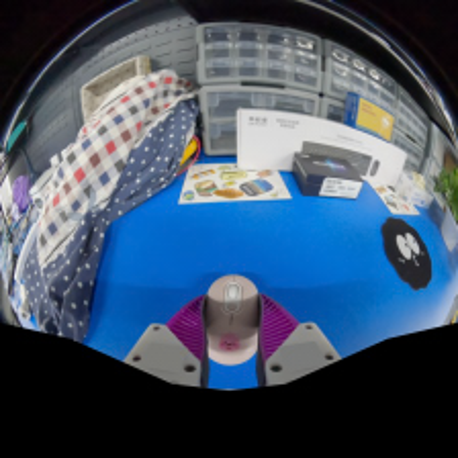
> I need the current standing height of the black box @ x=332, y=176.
55 millimeters
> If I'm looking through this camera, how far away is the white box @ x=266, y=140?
340 millimeters
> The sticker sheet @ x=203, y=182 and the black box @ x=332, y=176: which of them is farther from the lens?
The sticker sheet
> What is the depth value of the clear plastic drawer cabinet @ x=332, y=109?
312 millimeters
